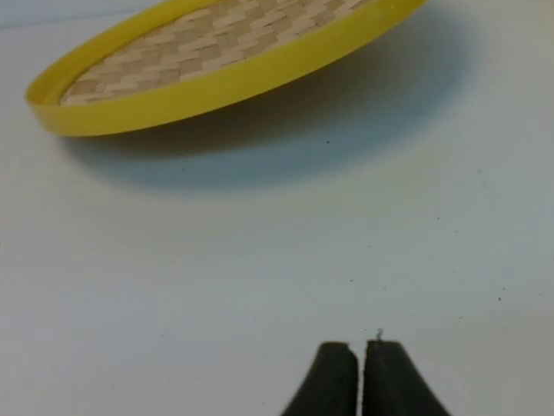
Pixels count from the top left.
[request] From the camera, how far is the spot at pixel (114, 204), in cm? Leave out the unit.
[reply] 38.7
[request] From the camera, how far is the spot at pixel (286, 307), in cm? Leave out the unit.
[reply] 30.9
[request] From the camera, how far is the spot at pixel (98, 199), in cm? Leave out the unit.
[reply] 39.2
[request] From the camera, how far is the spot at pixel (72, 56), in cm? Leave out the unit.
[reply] 48.5
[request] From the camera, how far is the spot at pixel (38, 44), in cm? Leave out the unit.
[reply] 55.7
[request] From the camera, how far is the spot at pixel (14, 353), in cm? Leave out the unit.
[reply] 31.6
